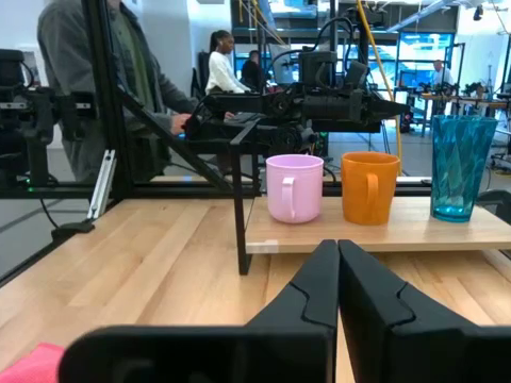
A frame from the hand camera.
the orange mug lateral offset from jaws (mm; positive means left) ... -77
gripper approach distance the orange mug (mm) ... 373
